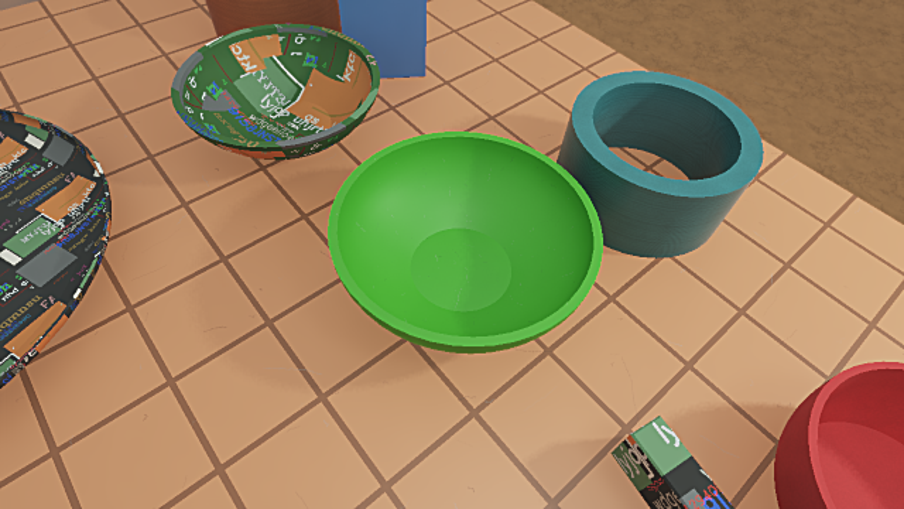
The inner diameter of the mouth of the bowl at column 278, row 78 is 104 mm.
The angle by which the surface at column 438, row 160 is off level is 62 degrees.
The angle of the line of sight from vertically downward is 36 degrees.
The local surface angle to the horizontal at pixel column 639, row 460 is 89 degrees.
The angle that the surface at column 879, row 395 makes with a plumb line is 12 degrees.
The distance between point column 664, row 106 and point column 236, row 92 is 255 mm.
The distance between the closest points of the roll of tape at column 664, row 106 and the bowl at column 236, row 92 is 106 mm.
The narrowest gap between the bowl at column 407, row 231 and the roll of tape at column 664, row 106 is 9 mm.
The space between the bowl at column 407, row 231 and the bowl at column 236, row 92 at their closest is 26 mm.
